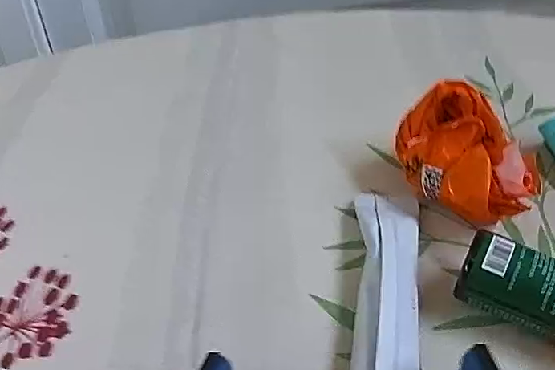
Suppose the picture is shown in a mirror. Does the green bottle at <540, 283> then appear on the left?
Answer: Yes.
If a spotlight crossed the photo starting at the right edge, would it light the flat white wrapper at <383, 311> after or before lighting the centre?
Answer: Before.
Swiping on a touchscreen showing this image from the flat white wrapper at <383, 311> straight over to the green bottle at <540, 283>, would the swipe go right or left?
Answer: Right.
